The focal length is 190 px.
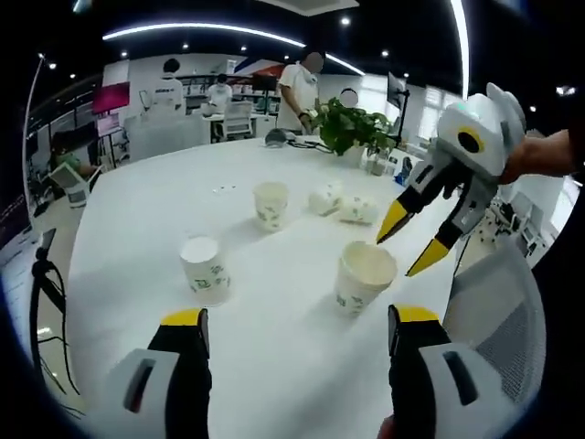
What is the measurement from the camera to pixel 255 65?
4165 mm

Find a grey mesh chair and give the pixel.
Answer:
(494, 301)

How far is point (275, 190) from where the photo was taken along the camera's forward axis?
37.9 centimetres

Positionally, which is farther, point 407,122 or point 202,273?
point 407,122

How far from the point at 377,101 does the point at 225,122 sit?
4.529 metres

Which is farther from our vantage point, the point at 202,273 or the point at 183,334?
the point at 202,273

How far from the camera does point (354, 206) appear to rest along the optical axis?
17.10 inches

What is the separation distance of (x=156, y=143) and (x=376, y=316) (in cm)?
111.8

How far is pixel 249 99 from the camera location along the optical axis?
4408 millimetres

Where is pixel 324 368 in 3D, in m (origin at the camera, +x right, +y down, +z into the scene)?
(0.033, 0.184, 0.188)

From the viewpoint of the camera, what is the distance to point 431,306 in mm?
268

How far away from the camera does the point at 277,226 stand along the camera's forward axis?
393 millimetres

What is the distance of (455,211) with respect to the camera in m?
0.142

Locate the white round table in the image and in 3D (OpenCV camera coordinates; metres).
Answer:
(154, 210), at (-0.371, -0.024, 0.403)

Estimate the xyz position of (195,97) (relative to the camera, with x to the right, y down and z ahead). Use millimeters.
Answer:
(-2464, -2945, 3467)

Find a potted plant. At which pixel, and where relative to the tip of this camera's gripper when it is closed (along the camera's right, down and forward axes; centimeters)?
(351,123), offset (22.4, -45.2, 58.3)

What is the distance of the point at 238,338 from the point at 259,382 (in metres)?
0.066

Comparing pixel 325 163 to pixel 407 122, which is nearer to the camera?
pixel 325 163

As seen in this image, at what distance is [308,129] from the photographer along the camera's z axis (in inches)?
56.60

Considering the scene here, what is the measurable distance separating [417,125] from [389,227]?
5768mm
